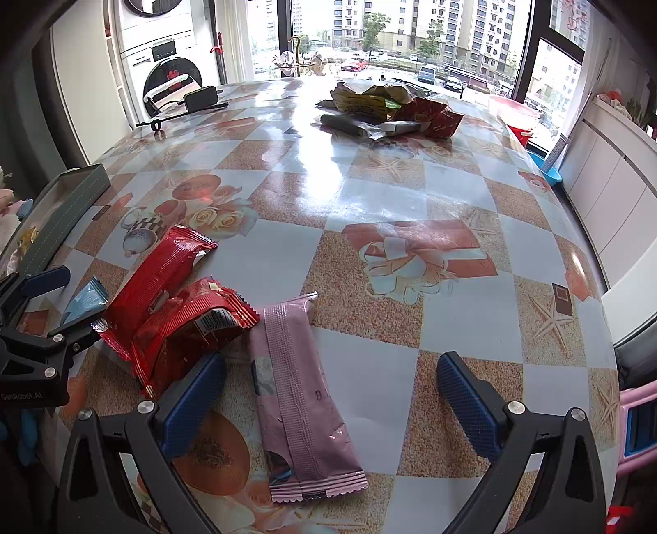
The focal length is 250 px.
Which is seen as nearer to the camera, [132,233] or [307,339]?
[307,339]

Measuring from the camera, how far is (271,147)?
227 millimetres

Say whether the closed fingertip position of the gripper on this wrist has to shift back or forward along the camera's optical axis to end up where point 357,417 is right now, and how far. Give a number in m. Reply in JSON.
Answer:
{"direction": "back", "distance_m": 0.032}

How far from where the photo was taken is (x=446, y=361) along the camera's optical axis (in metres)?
0.10

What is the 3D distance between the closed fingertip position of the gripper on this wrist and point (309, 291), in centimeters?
3.3

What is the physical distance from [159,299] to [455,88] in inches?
131.57

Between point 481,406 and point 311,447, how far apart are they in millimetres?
63

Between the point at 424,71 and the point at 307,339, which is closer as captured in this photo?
the point at 307,339

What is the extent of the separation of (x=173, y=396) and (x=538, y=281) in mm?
216

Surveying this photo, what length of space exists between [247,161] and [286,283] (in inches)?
5.85

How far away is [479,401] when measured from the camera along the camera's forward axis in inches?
2.73

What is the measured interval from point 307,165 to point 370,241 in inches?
3.99

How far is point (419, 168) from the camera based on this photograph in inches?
8.08

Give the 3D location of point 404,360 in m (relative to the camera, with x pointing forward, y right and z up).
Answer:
(0.112, 0.035, -0.037)

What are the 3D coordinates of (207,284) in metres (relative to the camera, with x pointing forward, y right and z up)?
(0.115, -0.061, -0.002)

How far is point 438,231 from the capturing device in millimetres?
158

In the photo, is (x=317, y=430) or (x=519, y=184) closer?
(x=317, y=430)

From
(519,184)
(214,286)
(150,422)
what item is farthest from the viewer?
(519,184)

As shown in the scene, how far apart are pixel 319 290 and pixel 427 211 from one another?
101 millimetres

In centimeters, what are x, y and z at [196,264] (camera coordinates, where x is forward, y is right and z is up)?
(14.2, -8.4, 1.0)

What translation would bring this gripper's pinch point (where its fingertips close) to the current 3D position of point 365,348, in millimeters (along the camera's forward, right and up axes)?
(-14, 15, 5)

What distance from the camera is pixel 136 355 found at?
94 millimetres

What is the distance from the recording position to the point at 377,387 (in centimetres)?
10.5

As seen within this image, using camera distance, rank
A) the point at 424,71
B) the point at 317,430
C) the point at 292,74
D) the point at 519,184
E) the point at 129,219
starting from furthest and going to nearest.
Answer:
the point at 424,71 > the point at 292,74 > the point at 519,184 > the point at 129,219 > the point at 317,430

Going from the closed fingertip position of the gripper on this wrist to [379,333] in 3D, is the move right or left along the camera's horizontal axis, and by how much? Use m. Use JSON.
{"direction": "right", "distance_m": 0.022}

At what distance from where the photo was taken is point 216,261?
0.14 m

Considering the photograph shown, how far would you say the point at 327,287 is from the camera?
0.13 metres
